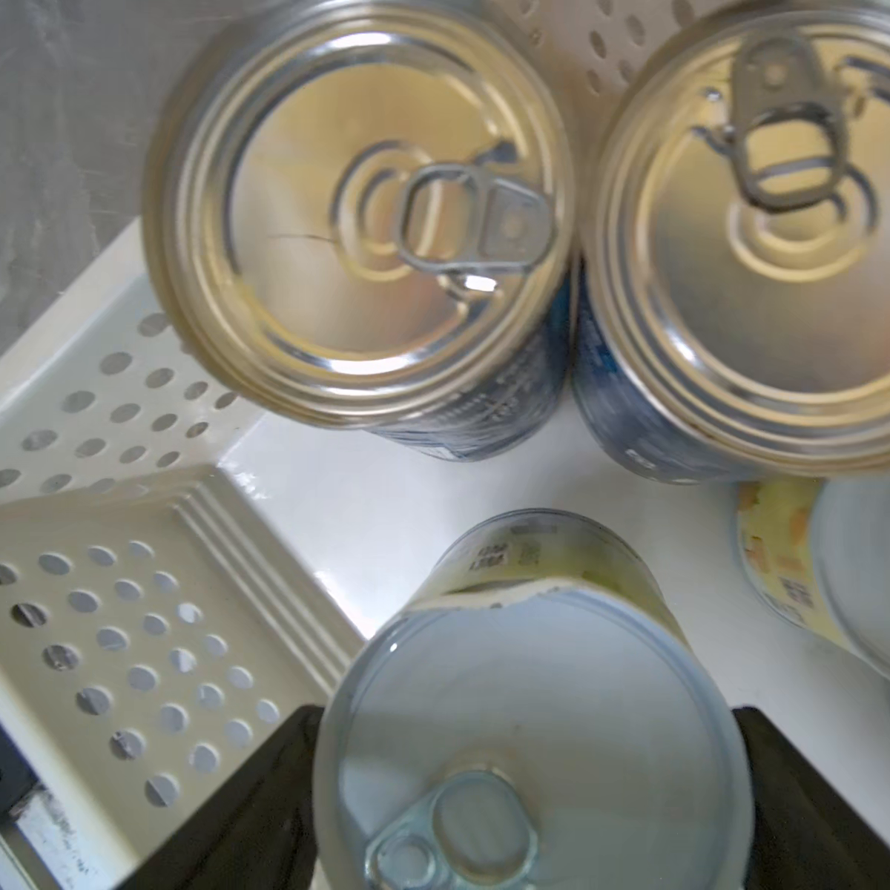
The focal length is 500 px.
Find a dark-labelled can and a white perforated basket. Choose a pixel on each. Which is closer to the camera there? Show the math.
Dark-labelled can: pixel (358, 177), depth ≈ 10.2 cm
White perforated basket: pixel (190, 526), depth ≈ 20.6 cm
Depths: 10.2 < 20.6
Closer: dark-labelled can
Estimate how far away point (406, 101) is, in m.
0.102
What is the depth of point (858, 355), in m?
0.093
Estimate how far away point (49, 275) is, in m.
0.223
